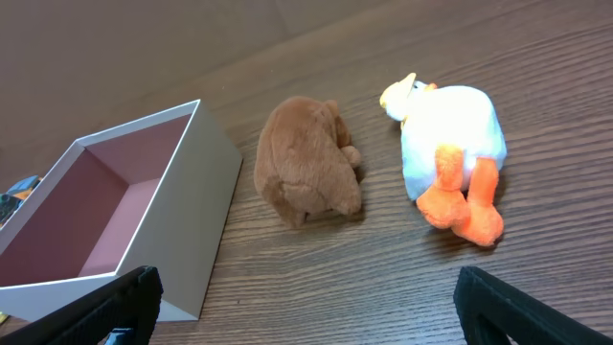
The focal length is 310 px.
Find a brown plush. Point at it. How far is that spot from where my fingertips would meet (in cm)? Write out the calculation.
Where the fingertips would meet: pixel (303, 285), depth ≈ 9.5 cm
Brown plush: pixel (307, 159), depth ≈ 23.3 cm
Ahead = object depth − fingertip depth = 23.3 − 9.5 = 13.8 cm
Right of the fingertips ≈ 0.3 cm
Down from the fingertips ≈ -4.3 cm
Distance = √(ahead² + right² + down²) = √(13.8² + 0.3² + (-4.3)²) = 14.5 cm
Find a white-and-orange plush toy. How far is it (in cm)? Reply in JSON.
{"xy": [454, 148], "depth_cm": 20.2}
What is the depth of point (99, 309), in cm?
7.0
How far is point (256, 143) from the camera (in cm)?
39.6
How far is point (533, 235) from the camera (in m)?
0.21
